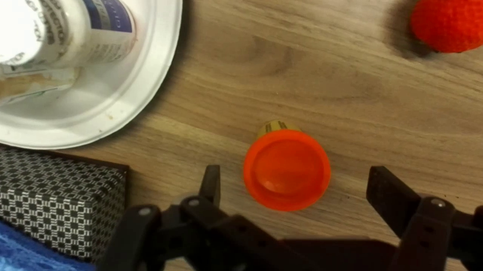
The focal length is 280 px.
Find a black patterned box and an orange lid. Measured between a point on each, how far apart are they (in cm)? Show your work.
Black patterned box: at (56, 192), depth: about 17.3 cm
Orange lid: at (286, 171), depth: about 16.4 cm
Gap across the image: about 14.3 cm
Depth gap = 17.3 - 16.4 = 0.9 cm
Total distance = sqrt(gap across the image^2 + depth gap^2) = sqrt(14.3^2 + 0.9^2) = 14.3 cm
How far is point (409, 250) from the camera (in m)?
0.080
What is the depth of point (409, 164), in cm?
21.4
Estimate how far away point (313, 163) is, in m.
0.161
